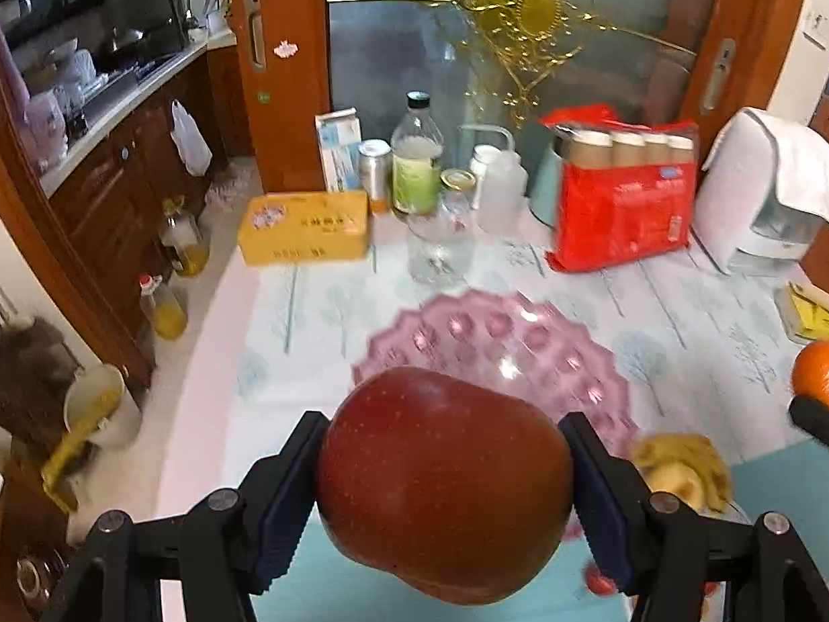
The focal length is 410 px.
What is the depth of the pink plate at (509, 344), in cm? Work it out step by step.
True size ≈ 25.3 cm
Edge pixels: (391, 326), (628, 391)
Size in the image = √((628 − 391)² + (391 − 326)²) = 246 px
Depth = focal length × true size ÷ size in the image = 410 × 25.3 ÷ 246 = 42.2 cm
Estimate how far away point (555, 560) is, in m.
0.335
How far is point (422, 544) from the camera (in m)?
0.072
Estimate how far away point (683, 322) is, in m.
0.541
